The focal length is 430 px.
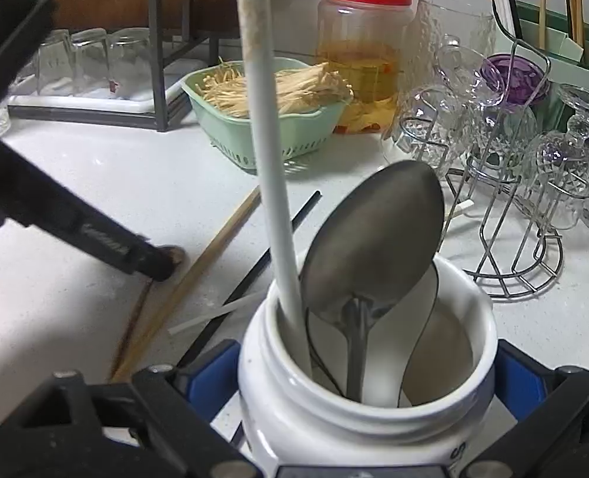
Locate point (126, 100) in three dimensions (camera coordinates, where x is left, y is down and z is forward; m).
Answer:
(0.193, -0.154, 0.450)

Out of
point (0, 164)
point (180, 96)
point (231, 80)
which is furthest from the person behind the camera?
point (180, 96)

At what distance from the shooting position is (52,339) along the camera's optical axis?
24.7 cm

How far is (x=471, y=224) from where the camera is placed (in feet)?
1.136

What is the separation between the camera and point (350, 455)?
0.092m

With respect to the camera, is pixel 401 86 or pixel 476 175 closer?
pixel 476 175

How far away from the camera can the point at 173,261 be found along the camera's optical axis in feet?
0.967

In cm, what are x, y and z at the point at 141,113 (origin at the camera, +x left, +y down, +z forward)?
(16.9, -13.5, 44.2)

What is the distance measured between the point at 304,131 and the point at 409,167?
0.289 metres

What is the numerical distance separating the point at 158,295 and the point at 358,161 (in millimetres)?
232

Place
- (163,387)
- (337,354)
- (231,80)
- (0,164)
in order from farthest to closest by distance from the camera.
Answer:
(231,80)
(0,164)
(337,354)
(163,387)

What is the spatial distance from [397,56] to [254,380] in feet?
1.337

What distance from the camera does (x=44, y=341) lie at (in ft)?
0.802

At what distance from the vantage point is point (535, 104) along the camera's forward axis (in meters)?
0.286

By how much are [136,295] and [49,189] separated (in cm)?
13.8

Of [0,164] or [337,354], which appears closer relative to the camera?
[337,354]

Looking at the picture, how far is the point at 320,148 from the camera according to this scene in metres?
0.429

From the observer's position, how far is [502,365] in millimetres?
106

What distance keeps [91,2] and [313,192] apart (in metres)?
0.393

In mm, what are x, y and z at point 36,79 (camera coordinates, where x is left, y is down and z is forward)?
(357, -210, 487)

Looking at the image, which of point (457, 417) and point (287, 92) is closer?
point (457, 417)

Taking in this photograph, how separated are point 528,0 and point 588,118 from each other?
0.229m

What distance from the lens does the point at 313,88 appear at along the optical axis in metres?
0.340
